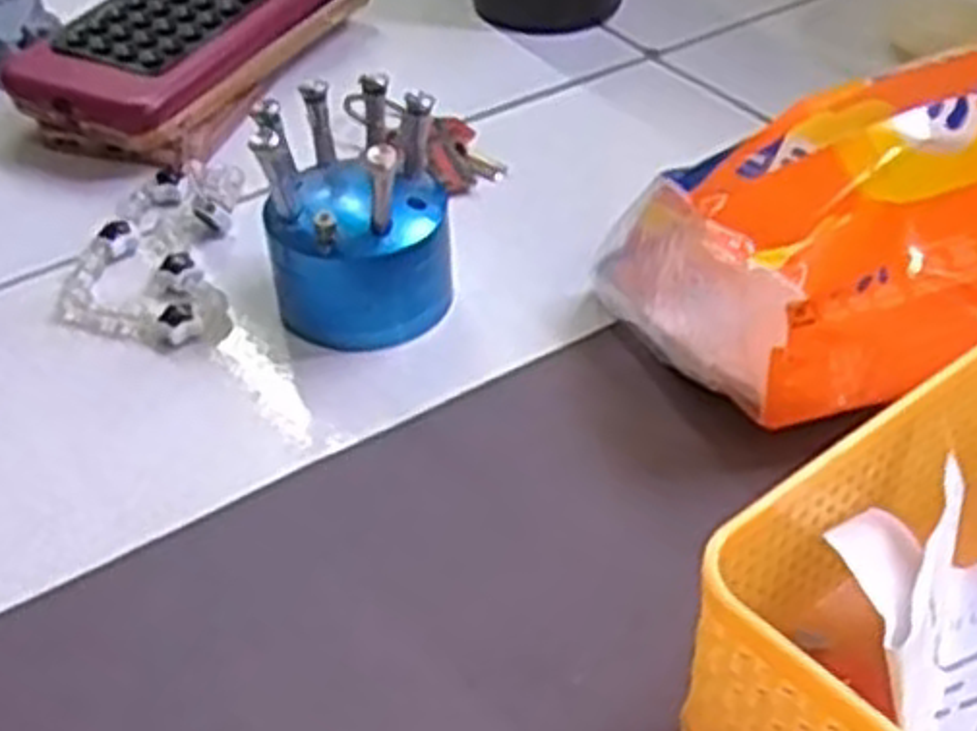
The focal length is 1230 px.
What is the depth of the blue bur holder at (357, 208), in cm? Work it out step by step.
Edge pixels: (362, 75), (361, 352)
True span ~ 8.9 cm
Span in the image = sqrt((362 - 361)**2 + (352 - 75)**2) = 277 px
Depth = focal length * true span / span in the image = 1230 * 8.9 / 277 = 39.5 cm
